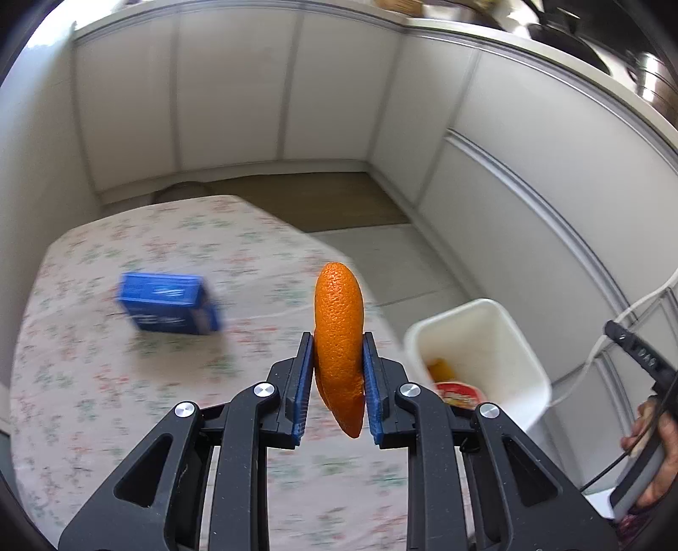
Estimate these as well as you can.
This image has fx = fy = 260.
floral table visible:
Yes
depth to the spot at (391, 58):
724 millimetres
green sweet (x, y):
Not in the image
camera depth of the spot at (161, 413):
200 millimetres
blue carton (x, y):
(167, 308)
